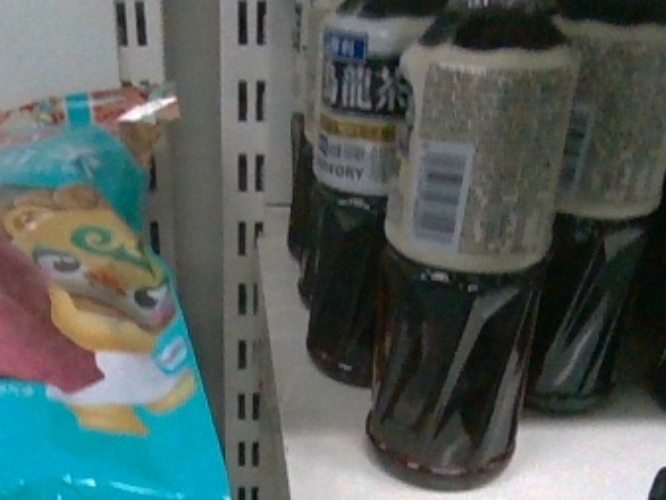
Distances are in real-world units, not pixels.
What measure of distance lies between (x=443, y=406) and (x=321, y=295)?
10.8cm

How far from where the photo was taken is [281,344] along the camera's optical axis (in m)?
0.44

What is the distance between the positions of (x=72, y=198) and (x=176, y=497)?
7.33 inches

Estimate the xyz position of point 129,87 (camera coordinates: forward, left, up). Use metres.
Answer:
(0.510, 0.130, 0.103)

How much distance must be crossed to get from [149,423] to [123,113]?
29.2 centimetres

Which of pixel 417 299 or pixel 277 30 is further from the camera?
pixel 277 30

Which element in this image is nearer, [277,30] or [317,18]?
[317,18]

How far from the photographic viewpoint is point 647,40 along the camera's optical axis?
312mm

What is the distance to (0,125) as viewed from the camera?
1.571ft

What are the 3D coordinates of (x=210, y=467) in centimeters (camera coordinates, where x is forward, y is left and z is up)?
(22.3, 3.5, -6.3)

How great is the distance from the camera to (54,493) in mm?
206

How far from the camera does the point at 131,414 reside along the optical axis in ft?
0.79

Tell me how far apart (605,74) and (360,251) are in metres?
0.12

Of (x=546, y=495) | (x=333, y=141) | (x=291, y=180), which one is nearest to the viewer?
(x=546, y=495)

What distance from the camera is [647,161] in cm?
33.0

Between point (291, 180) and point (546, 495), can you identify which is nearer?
point (546, 495)

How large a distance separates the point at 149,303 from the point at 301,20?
0.844 ft

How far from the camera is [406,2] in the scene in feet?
1.12

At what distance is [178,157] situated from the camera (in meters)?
0.56

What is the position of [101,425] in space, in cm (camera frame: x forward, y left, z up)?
(23.3, 7.0, -5.4)

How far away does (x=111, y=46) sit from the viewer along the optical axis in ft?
1.68

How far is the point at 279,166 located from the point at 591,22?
27.9cm

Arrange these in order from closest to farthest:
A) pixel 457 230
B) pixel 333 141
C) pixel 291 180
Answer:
pixel 457 230 < pixel 333 141 < pixel 291 180
